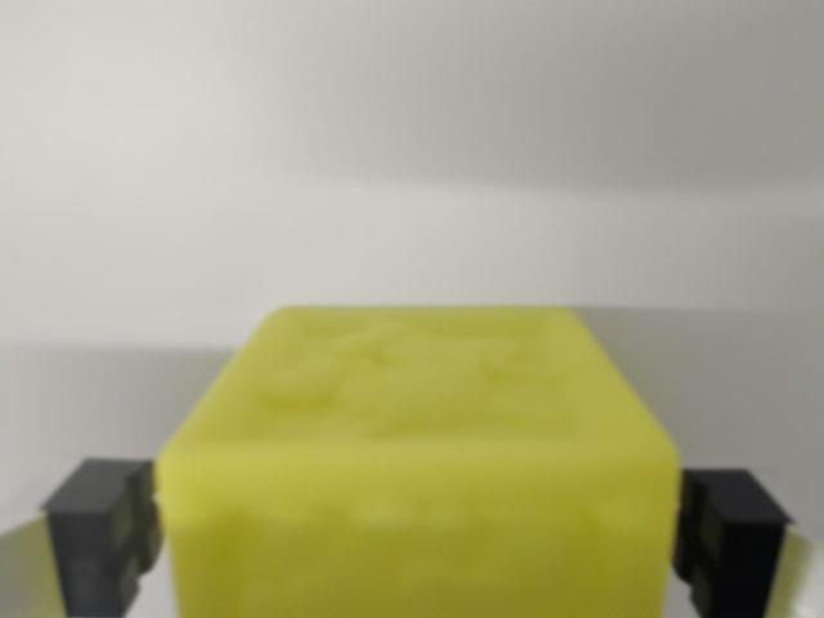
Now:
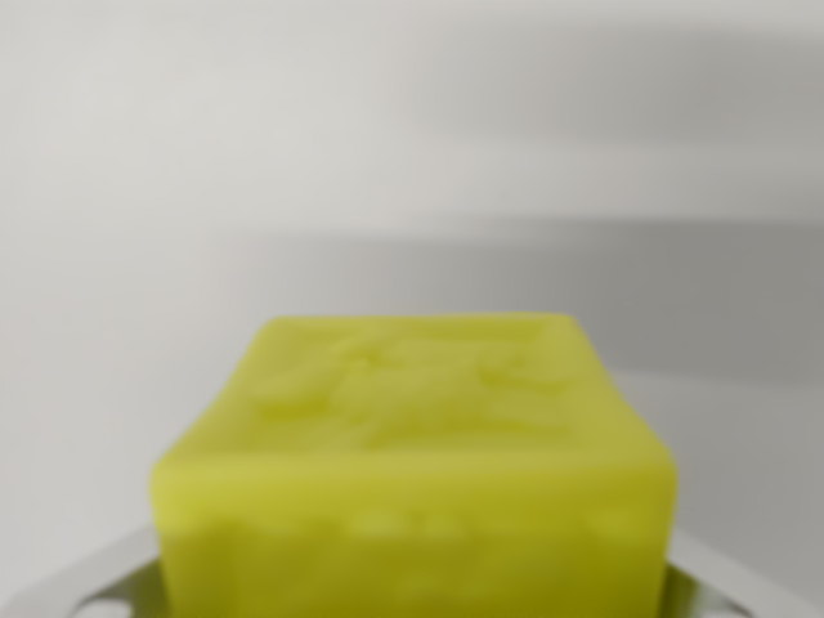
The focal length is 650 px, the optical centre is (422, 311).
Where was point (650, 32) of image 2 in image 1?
out of view
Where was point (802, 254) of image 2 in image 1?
out of view
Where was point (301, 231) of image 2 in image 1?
[192, 340]
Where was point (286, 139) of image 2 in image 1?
[151, 159]
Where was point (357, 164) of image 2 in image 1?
[300, 209]
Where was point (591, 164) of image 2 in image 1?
[781, 208]
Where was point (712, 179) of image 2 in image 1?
out of view
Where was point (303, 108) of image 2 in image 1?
[182, 95]
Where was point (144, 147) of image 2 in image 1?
out of view
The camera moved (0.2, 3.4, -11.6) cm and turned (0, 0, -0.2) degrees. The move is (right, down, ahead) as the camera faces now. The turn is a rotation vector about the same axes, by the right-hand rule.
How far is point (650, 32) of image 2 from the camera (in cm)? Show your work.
Match in image 1: out of view, so can't triangulate
Depth by eye: about 21.5 cm
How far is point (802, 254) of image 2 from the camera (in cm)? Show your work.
Match in image 1: out of view, so can't triangulate
Depth by eye: about 23.5 cm
